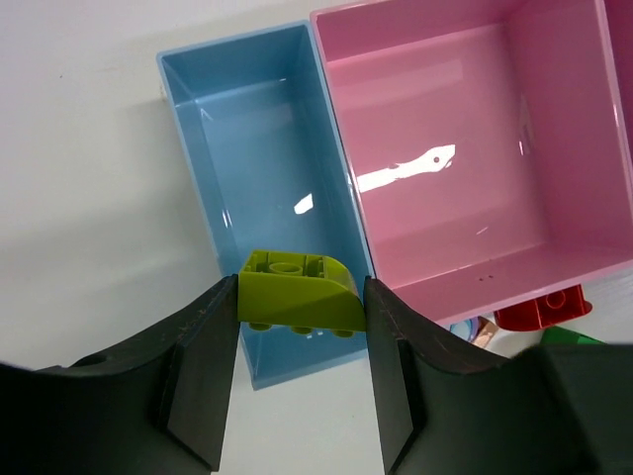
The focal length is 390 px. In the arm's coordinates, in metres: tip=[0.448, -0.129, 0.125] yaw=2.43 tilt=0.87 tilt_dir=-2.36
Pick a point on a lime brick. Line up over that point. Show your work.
Lime brick: pixel (294, 309)
Spot straight below the gripper: (302, 286)
Gap right in the picture ≈ -0.003 m
Gap up in the picture ≈ -0.007 m
Picture right, in the arm's axes = (cos(yaw), sin(yaw)) = (cos(2.43), sin(2.43)) = (-0.757, 0.653)
Picture up, in the arm's axes = (-sin(yaw), cos(yaw)) = (-0.653, -0.757)
Move = gap right × picture right + gap up × picture up = -0.003 × (-0.757, 0.653) + (-0.007) × (-0.653, -0.757) = (0.007, 0.003) m
Target = tip + move = (0.448, -0.129) + (0.007, 0.003) = (0.455, -0.126) m
Length of the move = √(0.007² + 0.003²) = 0.008 m
Lined up already (within 0.02 m)? 0.008 < 0.02, so yes
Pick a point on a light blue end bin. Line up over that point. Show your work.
Light blue end bin: pixel (260, 159)
Spot straight below the gripper: (302, 286)
Gap right in the picture ≈ -0.020 m
Gap up in the picture ≈ 0.068 m
Picture right, in the arm's axes = (cos(yaw), sin(yaw)) = (cos(2.43), sin(2.43)) = (-0.757, 0.653)
Picture up, in the arm's axes = (-sin(yaw), cos(yaw)) = (-0.653, -0.757)
Move = gap right × picture right + gap up × picture up = -0.020 × (-0.757, 0.653) + 0.068 × (-0.653, -0.757) = (-0.029, -0.065) m
Target = tip + move = (0.448, -0.129) + (-0.029, -0.065) = (0.419, -0.194) m
Length of the move = √((-0.029)² + (-0.065)²) = 0.071 m
Lined up already (within 0.02 m)? 0.071 ≥ 0.02, so no
